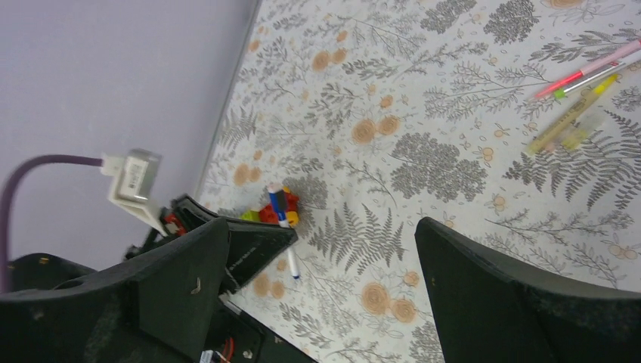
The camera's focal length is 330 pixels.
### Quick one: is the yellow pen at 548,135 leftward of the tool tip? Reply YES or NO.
NO

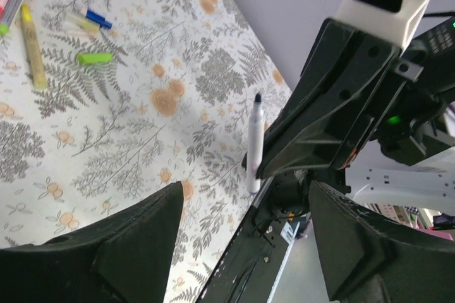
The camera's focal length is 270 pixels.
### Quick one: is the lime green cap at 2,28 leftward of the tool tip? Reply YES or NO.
YES

